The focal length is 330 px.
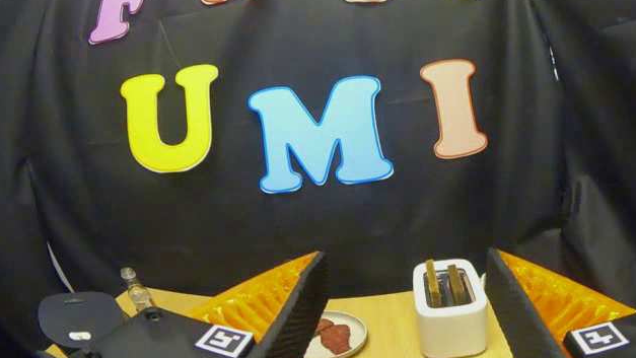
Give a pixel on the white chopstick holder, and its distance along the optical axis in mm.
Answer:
[450, 323], 454 mm

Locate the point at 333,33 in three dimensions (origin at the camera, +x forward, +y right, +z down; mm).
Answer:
(799, 25, -438)

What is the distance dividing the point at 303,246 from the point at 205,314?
0.793m

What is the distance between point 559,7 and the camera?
0.639 m

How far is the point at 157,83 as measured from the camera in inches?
32.01

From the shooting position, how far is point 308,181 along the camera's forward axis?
33.61 inches

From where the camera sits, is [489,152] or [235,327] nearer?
[235,327]

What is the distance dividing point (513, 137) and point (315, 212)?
0.614m

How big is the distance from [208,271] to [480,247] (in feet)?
2.662

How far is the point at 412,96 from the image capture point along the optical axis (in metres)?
0.816

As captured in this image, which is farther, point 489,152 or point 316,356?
point 489,152

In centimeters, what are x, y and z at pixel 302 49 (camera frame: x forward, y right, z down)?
(80.5, -5.5, -38.4)

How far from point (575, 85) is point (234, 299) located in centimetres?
99.7

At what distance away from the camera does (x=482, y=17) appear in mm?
780

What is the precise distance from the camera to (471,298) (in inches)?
19.01

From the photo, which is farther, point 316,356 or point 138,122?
point 138,122

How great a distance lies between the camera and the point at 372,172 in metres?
0.846

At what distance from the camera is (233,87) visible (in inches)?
32.34
